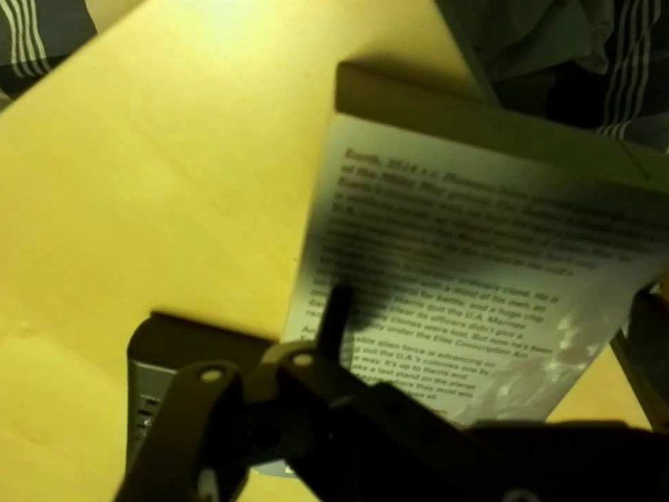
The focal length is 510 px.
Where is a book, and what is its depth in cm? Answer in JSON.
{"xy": [500, 220], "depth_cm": 13.8}
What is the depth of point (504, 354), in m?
0.171
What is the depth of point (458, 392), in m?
0.182
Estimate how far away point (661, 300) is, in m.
0.146
